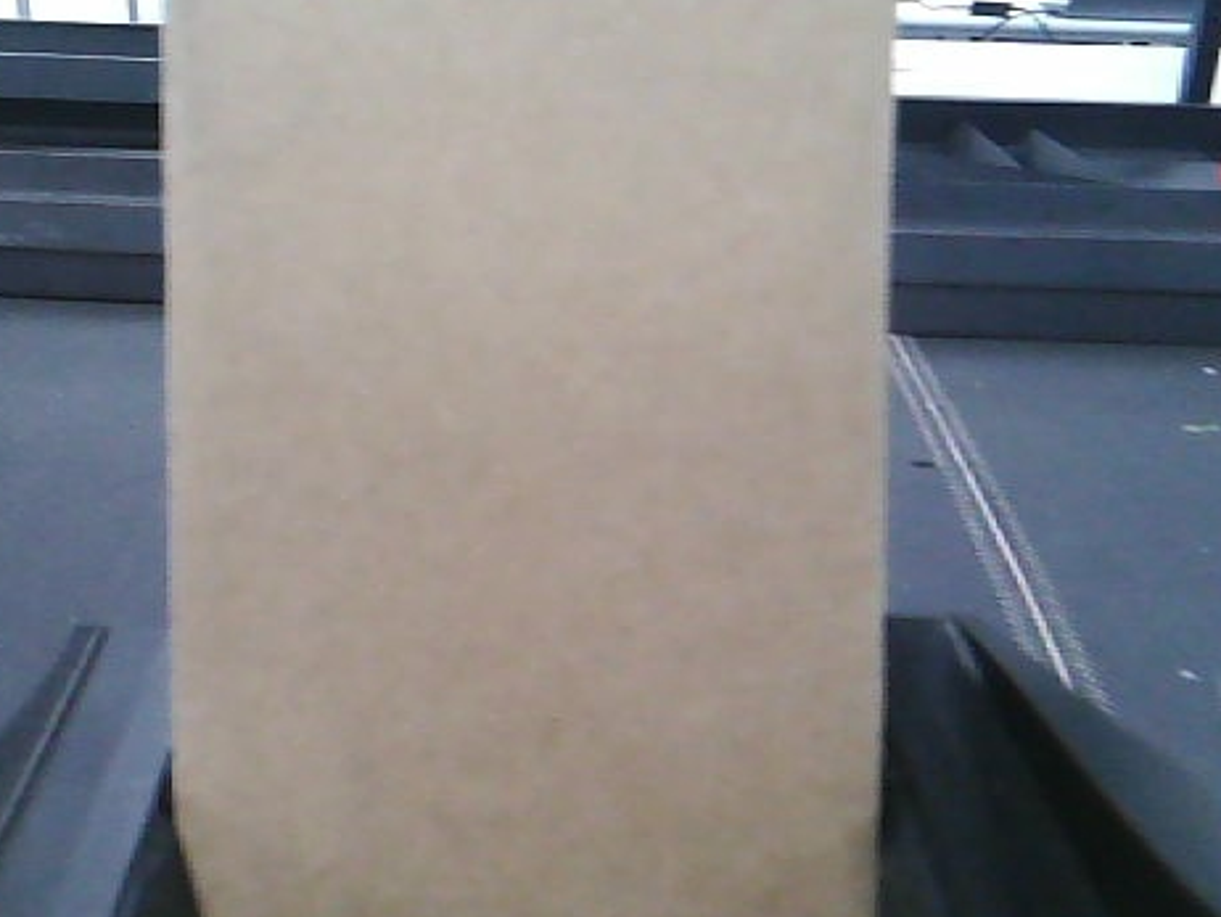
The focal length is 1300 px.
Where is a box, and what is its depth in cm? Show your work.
Pixel: (532, 397)
Edges: (167, 393), (886, 393)
Size in pixels = 886 − 167 = 719 px
Physical size ≈ 5.0 cm
Distance = focal length × physical size ÷ size in pixels = 1300 × 5.0 ÷ 719 = 9.0 cm
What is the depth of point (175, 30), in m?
0.09
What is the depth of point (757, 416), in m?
0.09
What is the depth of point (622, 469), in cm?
9.0
